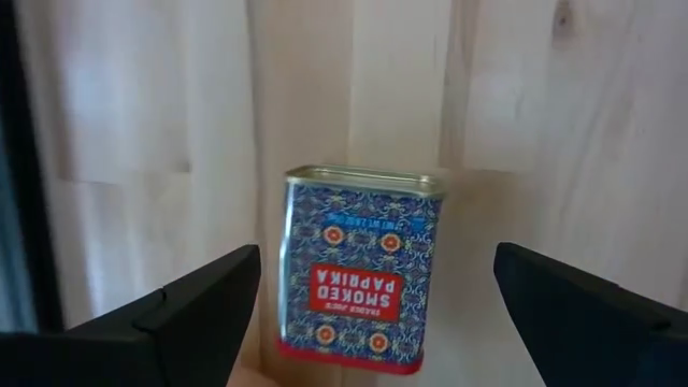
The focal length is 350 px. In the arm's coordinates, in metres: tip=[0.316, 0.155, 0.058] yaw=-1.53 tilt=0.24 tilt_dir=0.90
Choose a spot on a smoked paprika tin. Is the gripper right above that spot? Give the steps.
Smoked paprika tin: at (359, 270)
Spot straight below the gripper: (385, 234)
Offset right in the image: about -0.011 m
Offset up in the image: about -0.015 m
Image right, in the arm's axes = (cos(yaw), sin(yaw)) = (cos(-1.53), sin(-1.53)) = (0.041, -0.999)
Image up, in the arm's axes = (-sin(yaw), cos(yaw)) = (0.999, 0.041)
Move = offset right * image right + offset up * image up = -0.011 * (0.041, -0.999) + (-0.015) * (0.999, 0.041) = (-0.015, 0.010) m
Goal = tip + move = (0.316, 0.155) + (-0.015, 0.010) = (0.301, 0.165) m
Distance to move = sqrt((-0.015)^2 + 0.010^2) = 0.018 m
Lined up (within 0.02 m)? 0.018 < 0.02, so yes
